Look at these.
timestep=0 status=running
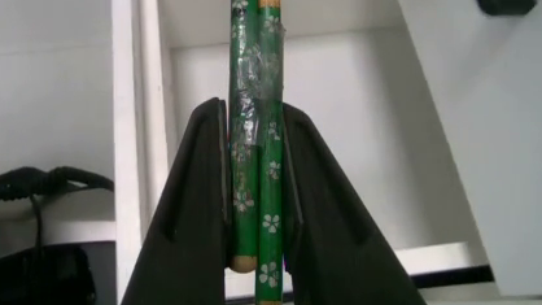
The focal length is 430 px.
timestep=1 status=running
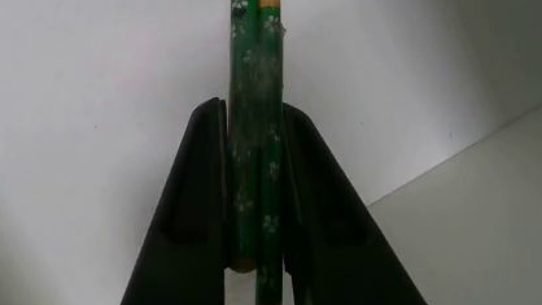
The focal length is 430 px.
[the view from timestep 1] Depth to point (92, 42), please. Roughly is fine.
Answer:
about 20 cm
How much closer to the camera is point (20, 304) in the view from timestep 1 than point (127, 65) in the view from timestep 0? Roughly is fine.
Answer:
15 cm
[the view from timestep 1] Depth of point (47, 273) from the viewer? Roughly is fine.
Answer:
about 21 cm
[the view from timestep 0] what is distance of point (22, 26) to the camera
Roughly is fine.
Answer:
about 100 cm
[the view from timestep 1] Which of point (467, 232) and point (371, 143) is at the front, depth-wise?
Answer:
point (467, 232)
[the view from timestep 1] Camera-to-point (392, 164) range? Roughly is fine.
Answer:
about 22 cm
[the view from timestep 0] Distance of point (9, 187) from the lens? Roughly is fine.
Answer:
about 59 cm
